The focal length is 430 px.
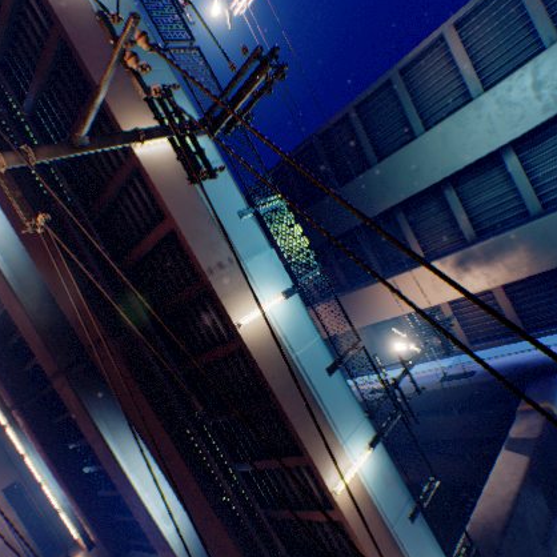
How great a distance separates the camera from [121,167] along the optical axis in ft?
36.1

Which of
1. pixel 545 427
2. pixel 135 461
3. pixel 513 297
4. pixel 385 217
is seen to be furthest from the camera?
pixel 385 217

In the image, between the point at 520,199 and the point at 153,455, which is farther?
the point at 520,199

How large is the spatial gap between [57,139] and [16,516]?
4120 centimetres

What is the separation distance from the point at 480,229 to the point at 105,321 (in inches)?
690

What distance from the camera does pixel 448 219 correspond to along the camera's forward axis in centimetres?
2204

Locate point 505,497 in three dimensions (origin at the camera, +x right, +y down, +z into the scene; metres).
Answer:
(8.09, 7.90, 15.10)

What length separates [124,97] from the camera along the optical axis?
10882 millimetres

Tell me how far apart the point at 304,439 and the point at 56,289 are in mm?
8834

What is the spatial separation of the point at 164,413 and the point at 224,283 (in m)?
4.51

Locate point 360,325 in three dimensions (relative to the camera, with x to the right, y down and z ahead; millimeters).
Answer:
(4764, 2918, 25507)

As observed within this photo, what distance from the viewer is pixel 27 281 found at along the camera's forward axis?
15971mm

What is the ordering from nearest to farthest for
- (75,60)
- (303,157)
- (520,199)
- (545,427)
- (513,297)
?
(75,60), (545,427), (520,199), (513,297), (303,157)

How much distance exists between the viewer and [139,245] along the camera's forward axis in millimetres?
11674

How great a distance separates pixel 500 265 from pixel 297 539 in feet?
47.5

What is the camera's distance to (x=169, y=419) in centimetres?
1208

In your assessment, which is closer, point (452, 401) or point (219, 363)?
point (219, 363)

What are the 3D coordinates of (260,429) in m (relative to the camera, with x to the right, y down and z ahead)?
(-0.54, 4.37, 11.82)

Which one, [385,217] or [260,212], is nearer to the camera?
[260,212]

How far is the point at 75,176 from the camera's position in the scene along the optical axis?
42.3ft

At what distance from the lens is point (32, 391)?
79.2 ft

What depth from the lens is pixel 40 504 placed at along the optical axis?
38.9m

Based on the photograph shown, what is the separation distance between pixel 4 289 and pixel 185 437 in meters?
10.1
